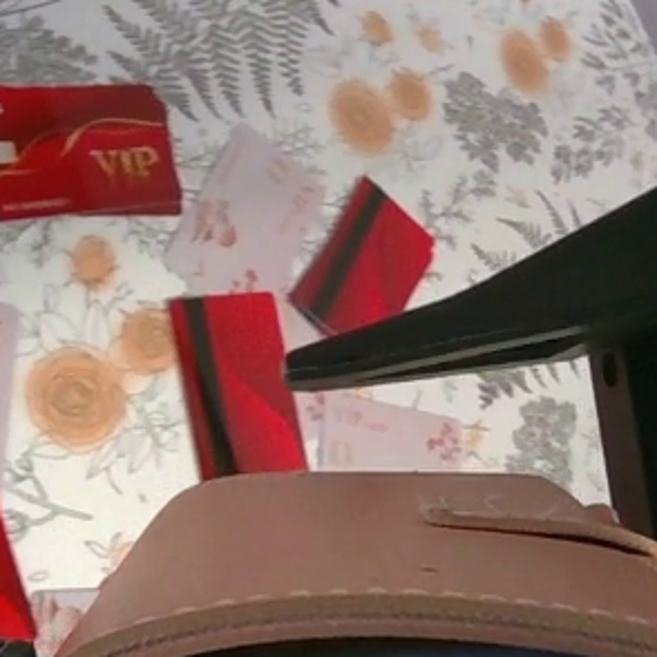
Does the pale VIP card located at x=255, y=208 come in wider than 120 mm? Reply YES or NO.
NO
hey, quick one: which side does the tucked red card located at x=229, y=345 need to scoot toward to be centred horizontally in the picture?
Right
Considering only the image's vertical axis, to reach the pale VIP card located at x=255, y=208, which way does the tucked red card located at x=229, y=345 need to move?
Up
